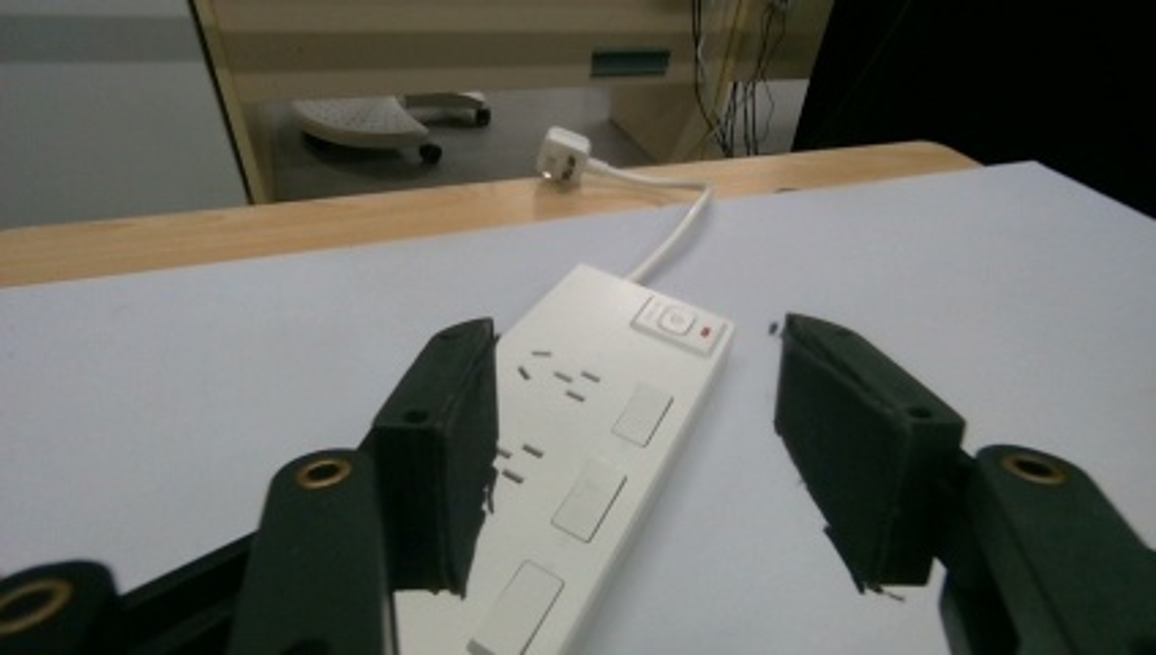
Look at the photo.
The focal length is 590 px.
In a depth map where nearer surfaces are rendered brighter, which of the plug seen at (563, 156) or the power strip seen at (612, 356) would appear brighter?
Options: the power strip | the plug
the power strip
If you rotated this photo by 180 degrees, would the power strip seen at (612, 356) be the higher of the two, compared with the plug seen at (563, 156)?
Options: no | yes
yes
